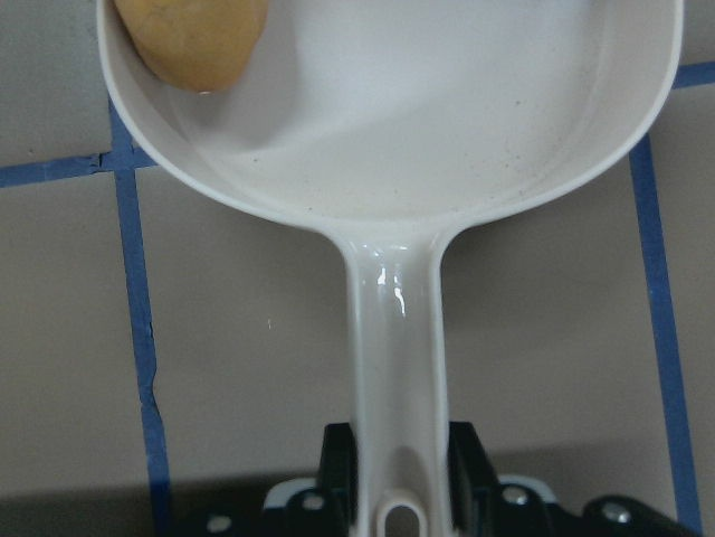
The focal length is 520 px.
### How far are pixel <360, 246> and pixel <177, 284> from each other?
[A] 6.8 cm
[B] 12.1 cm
B

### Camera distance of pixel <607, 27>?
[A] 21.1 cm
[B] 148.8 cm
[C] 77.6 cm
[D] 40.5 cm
A

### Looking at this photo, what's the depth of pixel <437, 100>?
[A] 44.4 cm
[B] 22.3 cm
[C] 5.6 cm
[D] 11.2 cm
B

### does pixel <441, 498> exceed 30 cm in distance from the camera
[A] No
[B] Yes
A

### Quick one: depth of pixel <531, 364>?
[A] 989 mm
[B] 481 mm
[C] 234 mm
C

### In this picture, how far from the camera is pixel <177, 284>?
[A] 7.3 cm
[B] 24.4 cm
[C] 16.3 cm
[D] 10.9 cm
B

